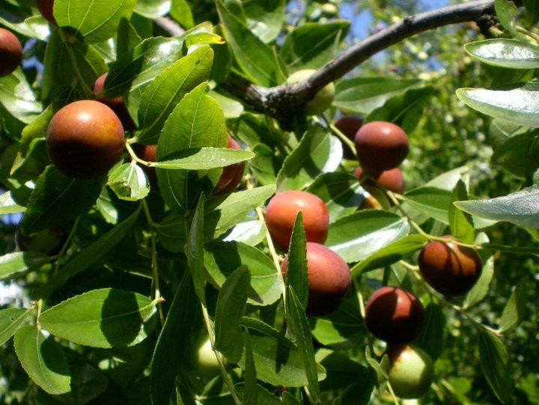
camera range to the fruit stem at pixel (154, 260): 323 mm
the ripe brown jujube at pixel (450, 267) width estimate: 26 mm
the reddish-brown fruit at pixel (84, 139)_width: 26 mm
